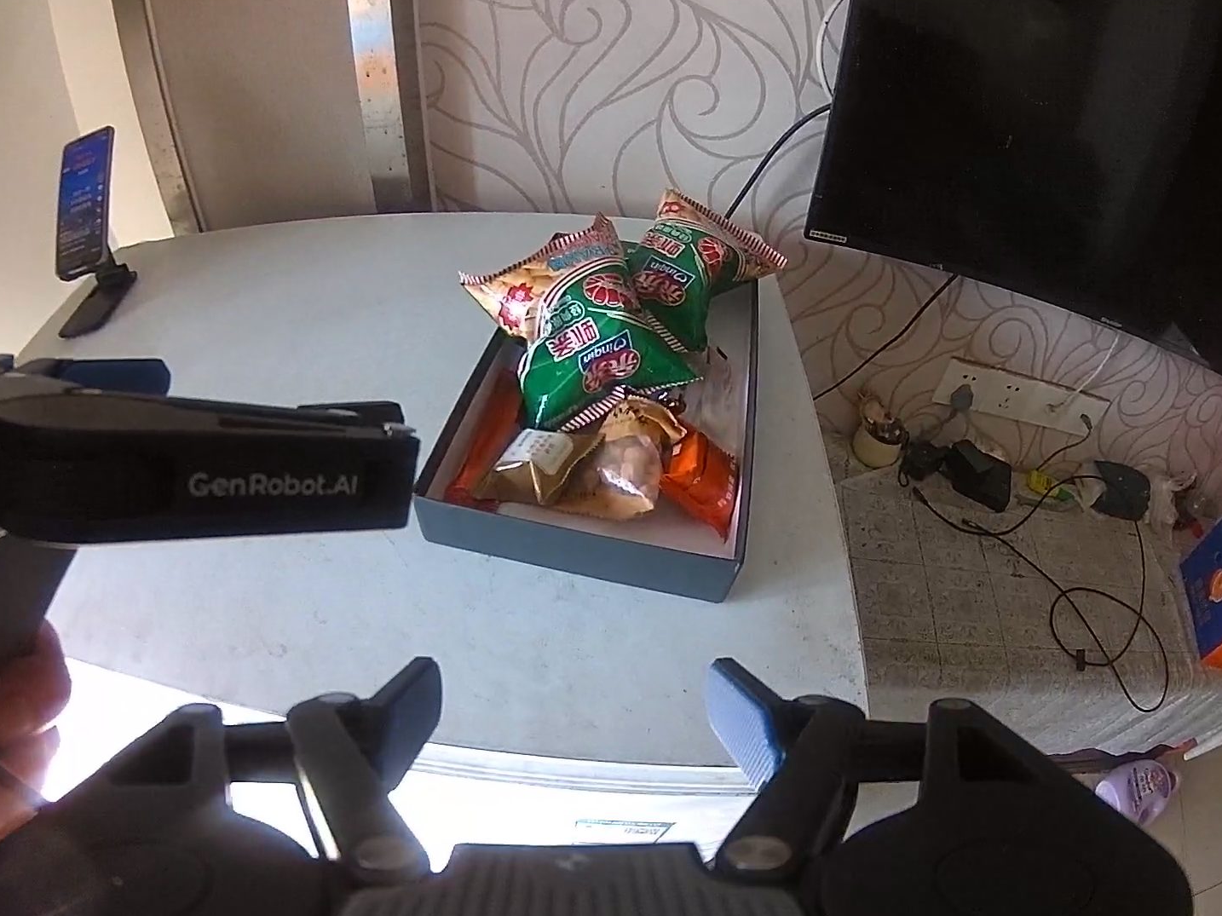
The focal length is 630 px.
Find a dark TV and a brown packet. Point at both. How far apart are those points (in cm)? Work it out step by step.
Dark TV: at (1054, 147), depth ≈ 44.0 cm
Brown packet: at (618, 479), depth ≈ 33.8 cm
Difference across the image ≈ 61.9 cm
Depth difference = 44.0 − 33.8 = 10.2 cm
Distance = √(difference across the image² + depth difference²) = √(61.9² + 10.2²) = 62.7 cm
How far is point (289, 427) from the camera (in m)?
0.111
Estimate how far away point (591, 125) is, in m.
0.620
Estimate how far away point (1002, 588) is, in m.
0.755
